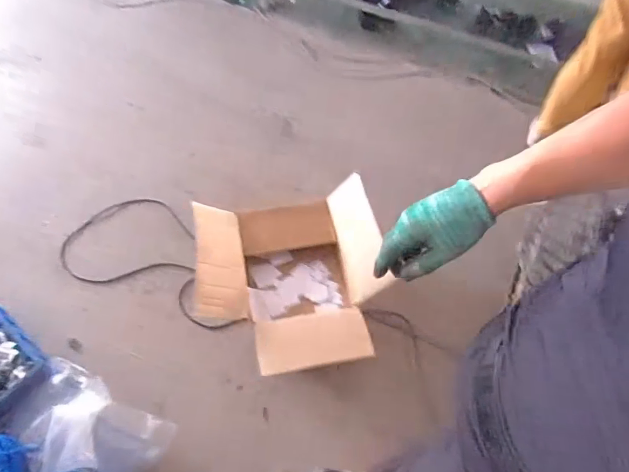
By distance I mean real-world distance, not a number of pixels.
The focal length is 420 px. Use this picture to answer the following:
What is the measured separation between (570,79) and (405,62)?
0.858 metres

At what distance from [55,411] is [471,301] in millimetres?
1338

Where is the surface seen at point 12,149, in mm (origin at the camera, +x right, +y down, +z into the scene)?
(-1455, -416, 1959)

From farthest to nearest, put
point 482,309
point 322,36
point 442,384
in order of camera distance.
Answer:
point 322,36 → point 482,309 → point 442,384

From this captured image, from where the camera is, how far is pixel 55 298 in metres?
1.497

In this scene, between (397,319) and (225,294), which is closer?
(225,294)

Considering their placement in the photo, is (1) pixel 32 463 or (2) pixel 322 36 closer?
(1) pixel 32 463

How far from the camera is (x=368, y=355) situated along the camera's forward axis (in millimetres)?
1254

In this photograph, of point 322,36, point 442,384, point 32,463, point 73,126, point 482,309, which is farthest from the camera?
point 322,36

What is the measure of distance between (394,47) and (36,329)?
215.8 cm

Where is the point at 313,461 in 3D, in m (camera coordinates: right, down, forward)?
(-0.005, 0.660, 1.228)

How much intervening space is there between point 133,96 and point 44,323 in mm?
1162

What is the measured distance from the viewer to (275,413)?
1.289 meters

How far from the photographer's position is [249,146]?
2240mm

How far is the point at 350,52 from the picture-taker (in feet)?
7.543

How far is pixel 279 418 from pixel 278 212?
2.313 feet

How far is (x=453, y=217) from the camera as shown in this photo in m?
0.493

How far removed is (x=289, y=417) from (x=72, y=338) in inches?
30.98

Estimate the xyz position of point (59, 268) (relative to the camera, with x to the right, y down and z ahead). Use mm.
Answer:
(-964, 124, 1546)

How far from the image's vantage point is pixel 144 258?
61.79 inches

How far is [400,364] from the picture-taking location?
1.357 m

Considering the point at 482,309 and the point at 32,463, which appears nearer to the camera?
the point at 32,463

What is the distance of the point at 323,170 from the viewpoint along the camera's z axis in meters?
2.440
